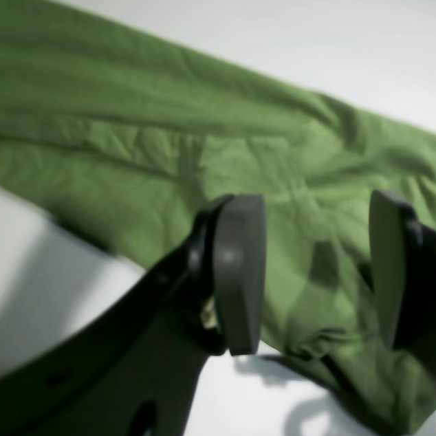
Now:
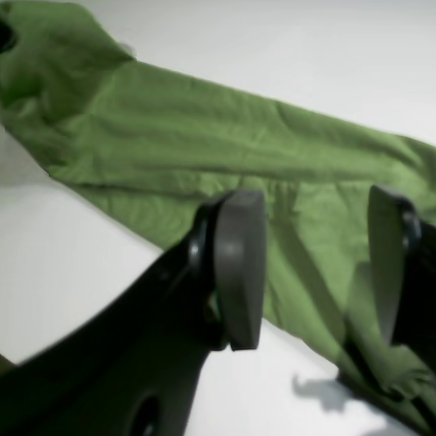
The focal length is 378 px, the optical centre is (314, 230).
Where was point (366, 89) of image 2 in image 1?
[282, 38]
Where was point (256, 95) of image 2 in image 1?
[157, 34]
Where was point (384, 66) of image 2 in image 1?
[301, 14]
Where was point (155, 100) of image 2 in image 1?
[29, 30]
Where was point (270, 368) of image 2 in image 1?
hidden
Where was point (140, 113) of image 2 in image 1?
[10, 45]
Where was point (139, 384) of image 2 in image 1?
on the gripper
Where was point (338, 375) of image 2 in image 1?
hidden
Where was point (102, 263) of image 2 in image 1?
out of view
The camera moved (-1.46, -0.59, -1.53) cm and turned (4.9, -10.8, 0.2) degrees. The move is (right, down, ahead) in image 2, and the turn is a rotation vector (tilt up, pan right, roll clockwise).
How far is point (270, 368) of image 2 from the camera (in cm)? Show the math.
In image 1: hidden, so can't triangulate
Depth by eye ≈ 28.4 cm
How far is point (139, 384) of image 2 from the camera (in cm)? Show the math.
In image 1: it moves with the camera, so can't triangulate
Depth by eye ≈ 6.4 cm
